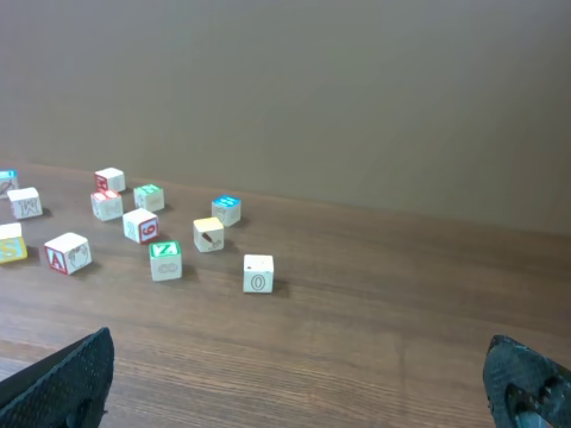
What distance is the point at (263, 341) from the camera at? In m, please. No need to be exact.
0.35 metres
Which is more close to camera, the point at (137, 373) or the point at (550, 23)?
the point at (137, 373)
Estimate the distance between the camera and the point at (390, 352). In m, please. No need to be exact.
0.35 metres
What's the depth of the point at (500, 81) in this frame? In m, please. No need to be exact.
0.52 metres
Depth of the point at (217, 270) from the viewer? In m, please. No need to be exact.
0.44 metres
